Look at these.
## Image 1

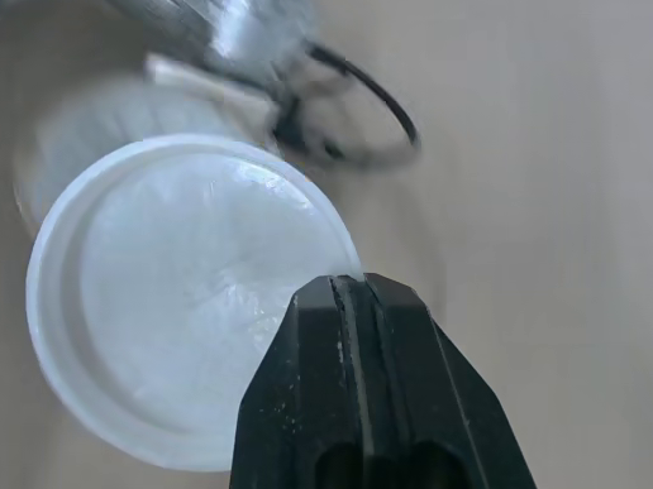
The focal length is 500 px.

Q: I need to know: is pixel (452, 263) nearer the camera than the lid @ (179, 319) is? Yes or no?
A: no
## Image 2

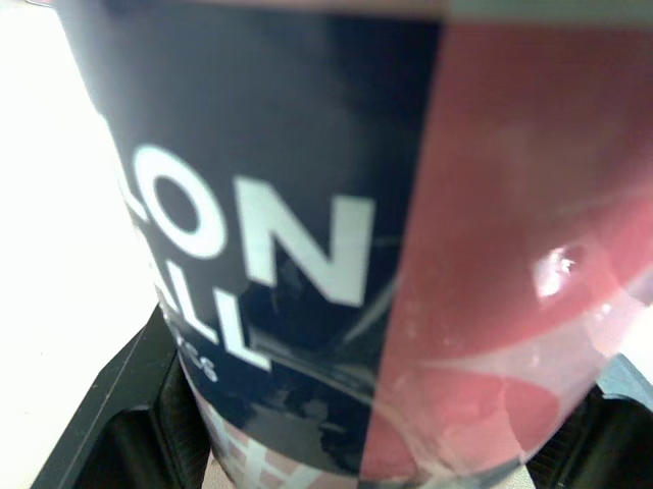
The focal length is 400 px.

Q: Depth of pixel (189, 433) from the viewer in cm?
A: about 6.7 centimeters
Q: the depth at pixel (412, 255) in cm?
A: about 4.0 centimeters
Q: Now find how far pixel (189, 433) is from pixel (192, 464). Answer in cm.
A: about 0.6 centimeters
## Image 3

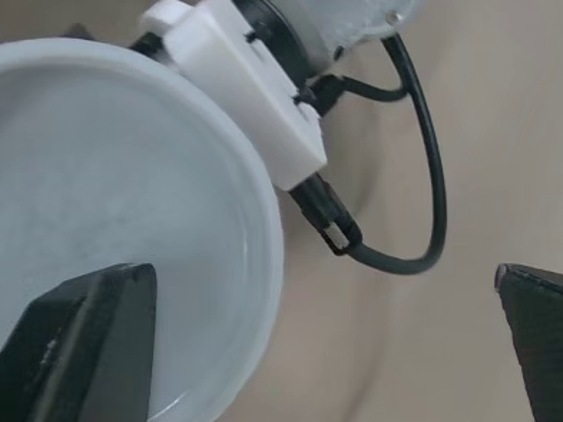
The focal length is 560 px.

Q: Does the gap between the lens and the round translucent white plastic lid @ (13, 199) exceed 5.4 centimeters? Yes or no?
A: yes
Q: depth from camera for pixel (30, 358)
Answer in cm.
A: about 6.2 centimeters
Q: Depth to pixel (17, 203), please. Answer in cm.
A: about 9.5 centimeters
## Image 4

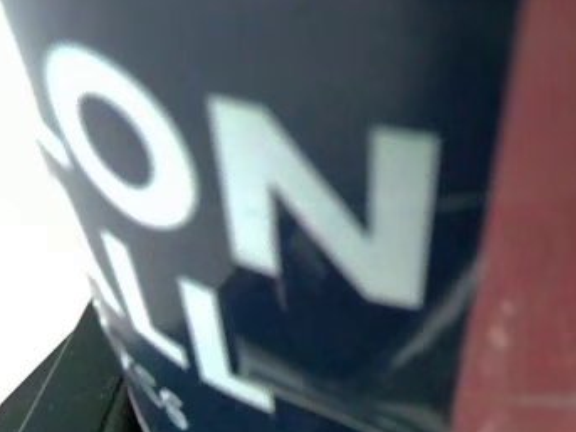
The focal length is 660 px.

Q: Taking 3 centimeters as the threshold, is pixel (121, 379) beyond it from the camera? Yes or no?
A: yes
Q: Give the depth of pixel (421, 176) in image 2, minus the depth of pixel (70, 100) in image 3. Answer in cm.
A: -5.4 centimeters
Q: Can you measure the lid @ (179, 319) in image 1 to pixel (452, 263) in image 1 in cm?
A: about 23.2 centimeters
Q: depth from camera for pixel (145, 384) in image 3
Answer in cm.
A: about 8.3 centimeters
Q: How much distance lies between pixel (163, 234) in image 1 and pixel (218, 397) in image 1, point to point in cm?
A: about 3.7 centimeters
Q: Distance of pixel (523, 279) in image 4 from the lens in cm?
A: about 4.1 centimeters
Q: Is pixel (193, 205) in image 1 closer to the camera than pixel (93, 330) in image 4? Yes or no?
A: no
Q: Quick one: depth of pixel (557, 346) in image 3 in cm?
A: about 8.2 centimeters
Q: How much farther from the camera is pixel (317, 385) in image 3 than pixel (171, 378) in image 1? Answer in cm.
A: 15.4 centimeters
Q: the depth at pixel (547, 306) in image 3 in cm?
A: about 8.3 centimeters
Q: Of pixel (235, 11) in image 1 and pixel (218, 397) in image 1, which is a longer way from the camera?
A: pixel (235, 11) in image 1
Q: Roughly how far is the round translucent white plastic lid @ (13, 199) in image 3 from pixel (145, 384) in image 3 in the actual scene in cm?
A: about 3.9 centimeters
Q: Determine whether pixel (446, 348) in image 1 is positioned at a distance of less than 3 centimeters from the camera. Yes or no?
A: no
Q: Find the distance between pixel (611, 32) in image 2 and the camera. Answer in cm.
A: about 3.2 centimeters
